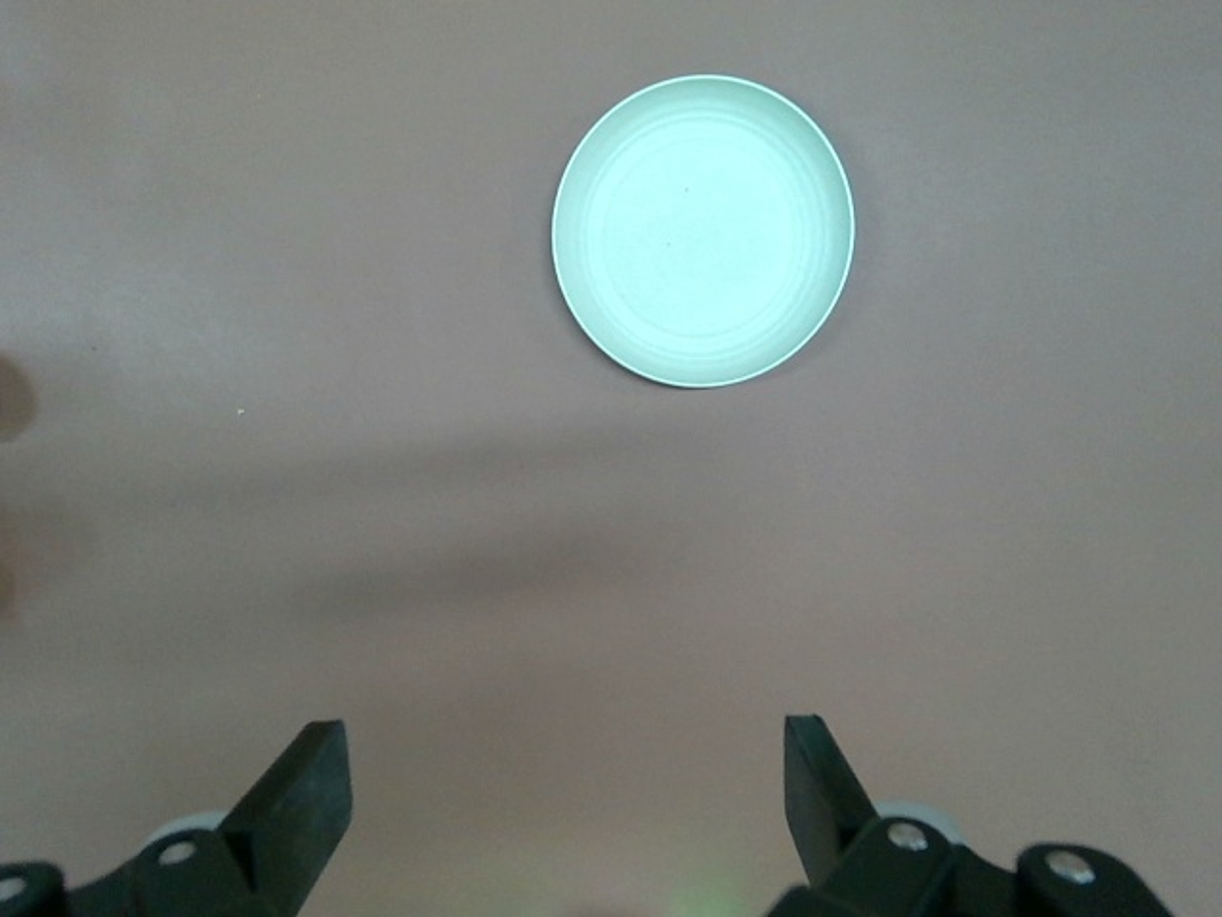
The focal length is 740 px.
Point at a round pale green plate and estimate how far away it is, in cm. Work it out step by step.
Pixel: (701, 220)
Opposite edges: (702, 75), (702, 386)
Size in the image = 386 − 75 = 311 px
Actual size ≈ 22.7 cm
Depth = focal length × actual size / size in the image = 740 × 22.7 / 311 = 54.0 cm
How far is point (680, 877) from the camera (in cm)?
66.9
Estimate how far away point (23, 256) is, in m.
0.589
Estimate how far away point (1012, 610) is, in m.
0.613
